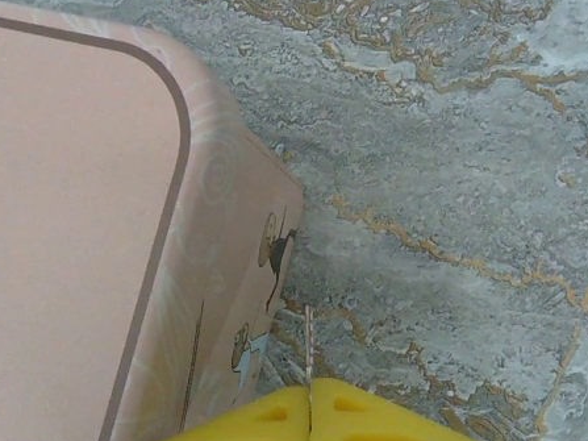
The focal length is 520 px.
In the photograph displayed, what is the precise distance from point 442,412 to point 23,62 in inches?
4.98

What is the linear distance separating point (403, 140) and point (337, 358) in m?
0.065

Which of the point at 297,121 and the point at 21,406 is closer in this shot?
the point at 21,406

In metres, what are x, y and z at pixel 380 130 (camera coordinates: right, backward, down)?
(0.025, -0.149, -0.026)

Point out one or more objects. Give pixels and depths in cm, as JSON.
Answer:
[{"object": "key", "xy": [309, 346], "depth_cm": 14.4}]

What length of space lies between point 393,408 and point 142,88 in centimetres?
6.1

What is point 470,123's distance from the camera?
0.473ft

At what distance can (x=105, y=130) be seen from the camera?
7.3 centimetres

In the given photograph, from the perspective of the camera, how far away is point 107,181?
7.2 centimetres

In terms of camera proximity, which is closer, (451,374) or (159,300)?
(159,300)

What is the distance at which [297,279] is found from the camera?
0.490 ft

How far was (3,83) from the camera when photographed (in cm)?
7.7

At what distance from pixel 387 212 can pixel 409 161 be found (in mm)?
16

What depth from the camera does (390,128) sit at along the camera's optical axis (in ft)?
0.487

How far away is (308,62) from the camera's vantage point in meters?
0.155

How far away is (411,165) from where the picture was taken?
0.480 feet

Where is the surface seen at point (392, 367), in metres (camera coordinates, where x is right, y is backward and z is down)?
(0.027, -0.142, 0.041)
